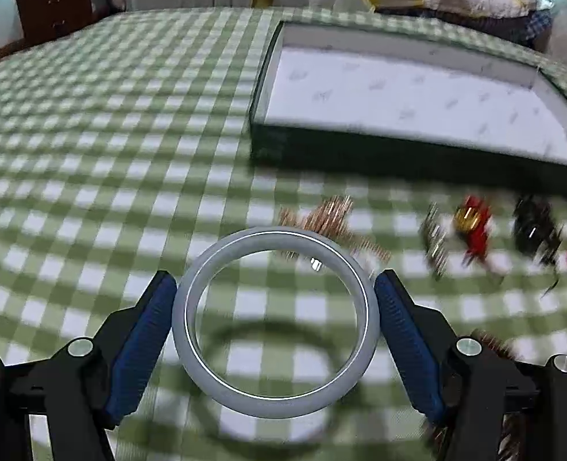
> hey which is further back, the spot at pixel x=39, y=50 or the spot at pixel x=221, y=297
the spot at pixel x=39, y=50
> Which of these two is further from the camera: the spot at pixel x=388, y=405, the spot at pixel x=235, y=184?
the spot at pixel x=235, y=184
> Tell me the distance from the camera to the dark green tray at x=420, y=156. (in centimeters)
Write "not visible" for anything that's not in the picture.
20.4 cm
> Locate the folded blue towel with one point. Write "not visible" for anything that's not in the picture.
not visible
